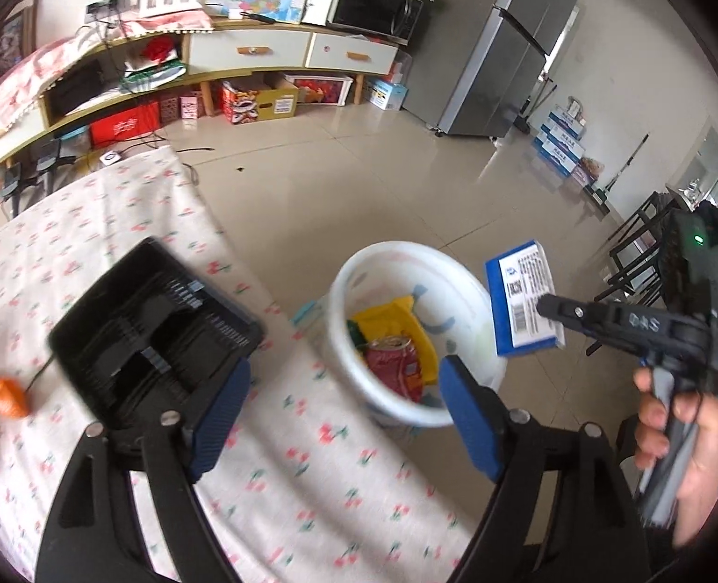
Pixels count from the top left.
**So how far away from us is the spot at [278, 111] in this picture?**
94.9 centimetres

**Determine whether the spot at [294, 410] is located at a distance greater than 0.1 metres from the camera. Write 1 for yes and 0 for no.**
1

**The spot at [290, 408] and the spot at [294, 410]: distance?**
0.3 centimetres

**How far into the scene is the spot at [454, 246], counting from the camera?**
83.8 centimetres

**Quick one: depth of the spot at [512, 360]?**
67.6 centimetres

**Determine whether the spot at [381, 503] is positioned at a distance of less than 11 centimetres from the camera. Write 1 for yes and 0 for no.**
0

